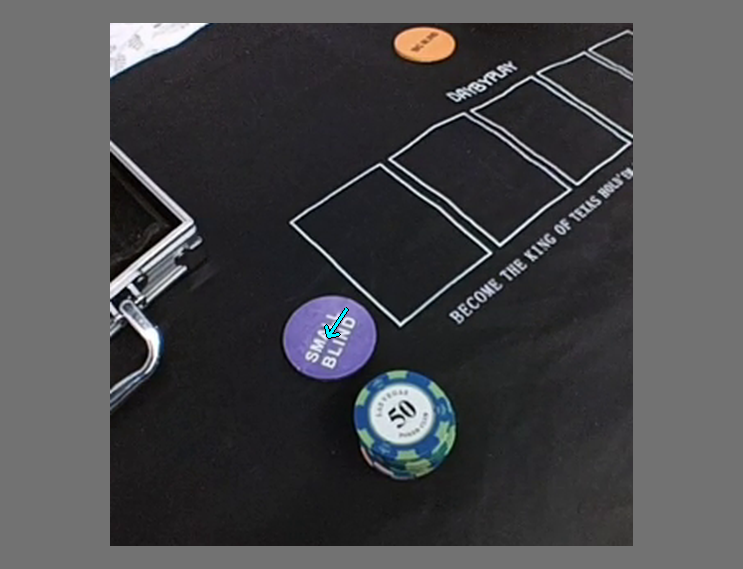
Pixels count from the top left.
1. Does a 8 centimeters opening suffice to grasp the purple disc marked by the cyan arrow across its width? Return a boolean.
True
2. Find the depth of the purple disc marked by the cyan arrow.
27.4 centimeters.
